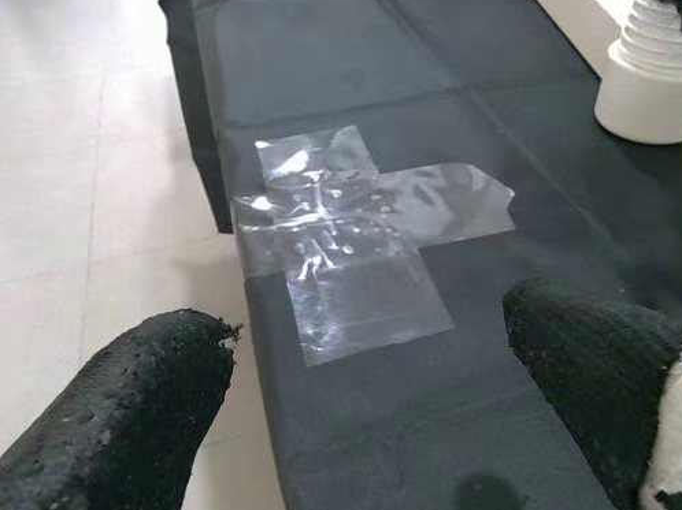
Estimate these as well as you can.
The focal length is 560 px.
<question>depth of the point at (377, 386)
(Unit: cm) Just the number.</question>
<answer>17.7</answer>
<question>From the camera, how far is the point at (571, 423), in cm? Just the number.</question>
<answer>8.3</answer>
<question>Say which is nearer to the lens: the point at (351, 77) or the point at (564, 291).</question>
<answer>point at (564, 291)</answer>
<question>Give the depth of the point at (510, 118) relative to the camera. (Unit: cm) Just the number.</question>
<answer>29.0</answer>
<question>So which is further, the point at (474, 55) or the point at (541, 218)?</question>
<answer>point at (474, 55)</answer>
